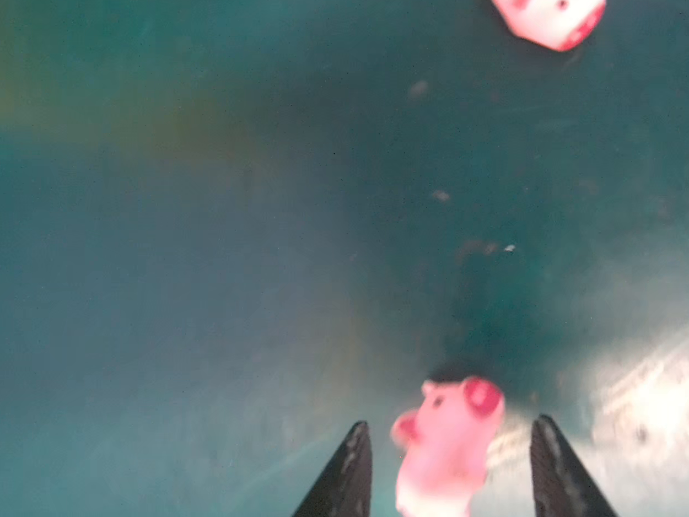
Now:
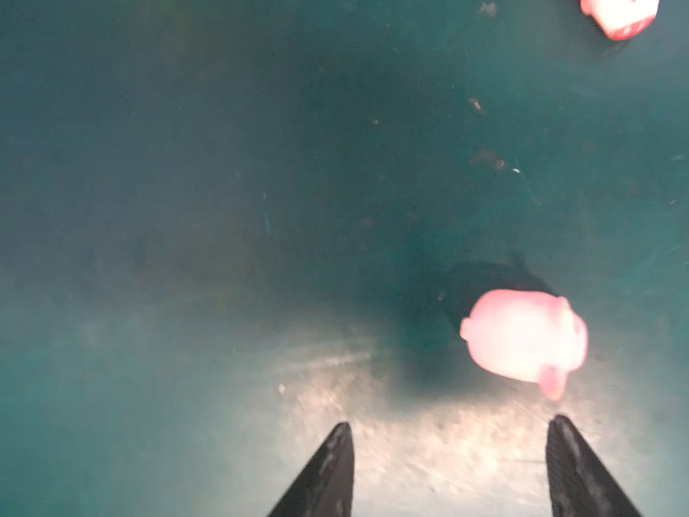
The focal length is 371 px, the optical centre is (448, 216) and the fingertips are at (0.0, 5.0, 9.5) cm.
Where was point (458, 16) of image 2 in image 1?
[391, 113]
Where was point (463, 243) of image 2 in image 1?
[484, 348]
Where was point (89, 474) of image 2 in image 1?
out of view
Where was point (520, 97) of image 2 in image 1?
[486, 165]
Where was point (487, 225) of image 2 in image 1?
[501, 321]
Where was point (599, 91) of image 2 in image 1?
[573, 115]
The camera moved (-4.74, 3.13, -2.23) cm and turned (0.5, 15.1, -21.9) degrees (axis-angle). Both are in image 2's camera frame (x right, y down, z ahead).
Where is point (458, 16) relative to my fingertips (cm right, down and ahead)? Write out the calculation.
Match in image 1: (391, 113)
Lens distortion: small
With the camera's turn undone = (391, 113) rotated by (-0.5, -15.1, 21.9) degrees = (333, 76)
Disparity in x = 333 - 458 = -125 px
Pixels from centre = 333 - 448 = -115 px
Depth = (focal length * move right - pixels from centre * move ahead) / disparity = (371 * (-4.74) - (-115) * (-2.23)) / (-125) = (-1758.54 - 256.45) / (-125) = -2014.99 / (-125) = 16.1 cm
Right of the camera ≈ 0.4 cm
Down from the camera ≈ -8.1 cm
From the fingertips = (right, down, depth) - fingertips = (0.4, -8.1, 16.1) - (0.0, 5.0, 9.5) = (0.4, -13.1, 6.6) cm
Between the fingers? no
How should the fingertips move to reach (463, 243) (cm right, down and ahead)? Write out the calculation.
Match in image 1: (484, 348)
Lens distortion: small
With the camera's turn undone = (484, 348) rotated by (-0.5, -15.1, 21.9) degrees = (333, 340)
Disparity in x = 333 - 463 = -130 px
Pixels from centre = 333 - 448 = -115 px
Depth = (focal length * move right - pixels from centre * move ahead) / disparity = (371 * (-4.74) - (-115) * (-2.23)) / (-130) = (-1758.54 - 256.45) / (-130) = -2014.99 / (-130) = 15.5 cm
Right of the camera = (x - centre x) * depth / focal length = (463 - 448) * 15.5 / 371 = 0.6 cm
Down from the camera = (y - centre y) * depth / focal length = (243 - 216) * 15.5 / 371 = 1.1 cm
From the fingertips = (right, down, depth) - fingertips = (0.6, 1.1, 15.5) - (0.0, 5.0, 9.5) = (0.6, -3.9, 6.0) cm
Between the fingers? no
